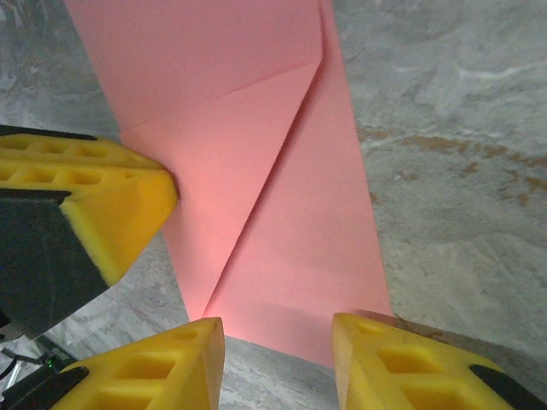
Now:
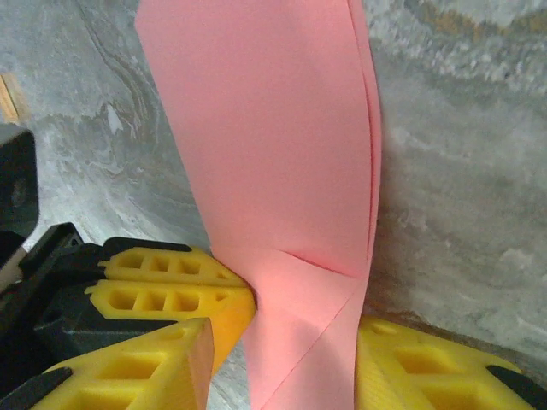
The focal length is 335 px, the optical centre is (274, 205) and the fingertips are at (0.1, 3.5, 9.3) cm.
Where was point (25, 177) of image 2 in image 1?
out of view
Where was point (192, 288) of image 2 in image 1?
[93, 167]
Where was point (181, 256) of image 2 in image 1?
[83, 143]
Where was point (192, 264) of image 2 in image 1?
[96, 150]
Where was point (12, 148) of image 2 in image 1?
out of view
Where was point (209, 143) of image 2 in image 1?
out of view
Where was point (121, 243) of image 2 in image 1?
[2, 129]
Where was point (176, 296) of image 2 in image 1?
[71, 173]
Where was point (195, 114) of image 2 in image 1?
out of view
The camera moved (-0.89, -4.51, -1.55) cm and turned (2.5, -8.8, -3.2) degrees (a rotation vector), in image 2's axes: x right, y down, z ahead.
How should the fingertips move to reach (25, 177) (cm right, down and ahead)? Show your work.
Match in image 1: out of view, so can't triangulate
Estimated depth: about 12.1 cm
Right of the camera = (x - centre x) * depth / focal length = (25 - 274) * 12.1 / 335 = -9.0 cm
Down from the camera = (y - centre y) * depth / focal length = (177 - 205) * 12.1 / 335 = -1.0 cm
Offset = (right, down, depth) - fingertips = (-9.0, -1.0, 12.1) - (0.1, 3.5, 9.3) = (-9.1, -4.5, 2.8) cm
Between the fingers? no
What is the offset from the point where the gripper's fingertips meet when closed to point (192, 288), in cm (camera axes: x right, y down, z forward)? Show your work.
Match in image 1: (93, 167)
Lens distortion: small
Without the rotation = (93, 167) rotated by (-2.5, 8.8, 3.2) degrees = (157, 176)
Parallax in y = 176 - 288 = -112 px
Pixels from centre = 176 - 205 = -29 px
Depth = (focal length * move down - pixels from centre * move ahead) / parallax = (335 * (-4.51) - (-29) * (-1.55)) / (-112) = (-1510.85 - 44.95) / (-112) = -1555.8 / (-112) = 13.9 cm
Right of the camera = (x - centre x) * depth / focal length = (192 - 274) * 13.9 / 335 = -3.4 cm
Down from the camera = (y - centre y) * depth / focal length = (288 - 205) * 13.9 / 335 = 3.4 cm
Offset = (right, down, depth) - fingertips = (-3.4, 3.4, 13.9) - (0.1, 3.5, 9.3) = (-3.5, -0.1, 4.6) cm
Between the fingers? no
